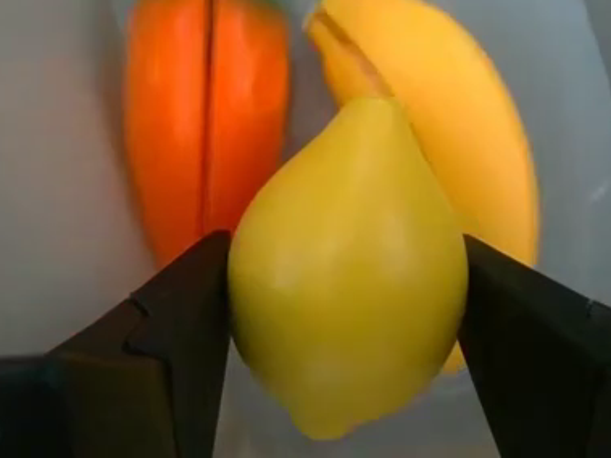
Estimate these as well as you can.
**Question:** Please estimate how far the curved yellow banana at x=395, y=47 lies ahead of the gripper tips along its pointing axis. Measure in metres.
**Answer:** 0.014

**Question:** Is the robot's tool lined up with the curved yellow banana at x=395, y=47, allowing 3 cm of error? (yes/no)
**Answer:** no

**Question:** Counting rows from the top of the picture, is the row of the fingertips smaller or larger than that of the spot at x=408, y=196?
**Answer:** larger

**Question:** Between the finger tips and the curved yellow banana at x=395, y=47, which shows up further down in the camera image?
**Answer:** the finger tips

